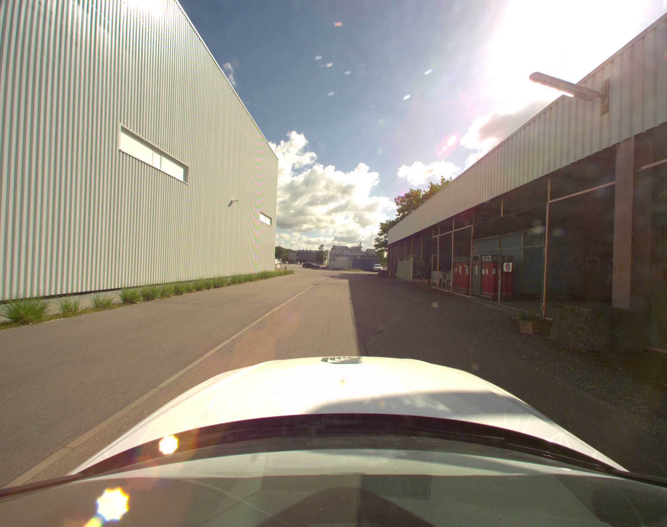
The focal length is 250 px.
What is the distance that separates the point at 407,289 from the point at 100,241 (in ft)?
47.6

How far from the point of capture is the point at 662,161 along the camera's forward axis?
165 inches

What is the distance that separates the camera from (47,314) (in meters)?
5.45

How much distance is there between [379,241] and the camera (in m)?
41.3

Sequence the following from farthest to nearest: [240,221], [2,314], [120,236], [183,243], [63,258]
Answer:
1. [240,221]
2. [183,243]
3. [120,236]
4. [63,258]
5. [2,314]

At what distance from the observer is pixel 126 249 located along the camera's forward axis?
10.3m

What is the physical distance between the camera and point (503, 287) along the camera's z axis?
33.4 feet

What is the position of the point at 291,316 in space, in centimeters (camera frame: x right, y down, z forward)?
(-135, 155, 716)

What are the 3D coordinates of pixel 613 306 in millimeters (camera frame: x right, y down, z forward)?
(5123, 811, 4648)

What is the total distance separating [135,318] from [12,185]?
508cm

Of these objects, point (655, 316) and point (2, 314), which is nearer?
point (655, 316)

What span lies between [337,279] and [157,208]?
1595cm

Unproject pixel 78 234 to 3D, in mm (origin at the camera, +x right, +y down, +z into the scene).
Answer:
(-8807, -914, 8472)

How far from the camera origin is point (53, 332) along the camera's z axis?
490cm

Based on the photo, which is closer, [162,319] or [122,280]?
[162,319]

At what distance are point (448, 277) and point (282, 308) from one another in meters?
11.5

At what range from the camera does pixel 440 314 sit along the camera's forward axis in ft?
24.8

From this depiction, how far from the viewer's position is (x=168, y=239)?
41.8 feet

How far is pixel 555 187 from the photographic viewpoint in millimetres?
11792

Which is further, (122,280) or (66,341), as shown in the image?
(122,280)

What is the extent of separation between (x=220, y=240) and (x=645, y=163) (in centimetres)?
1946

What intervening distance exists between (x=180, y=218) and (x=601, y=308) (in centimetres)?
1648

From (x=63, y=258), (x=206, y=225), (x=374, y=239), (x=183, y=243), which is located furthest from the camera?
(x=374, y=239)
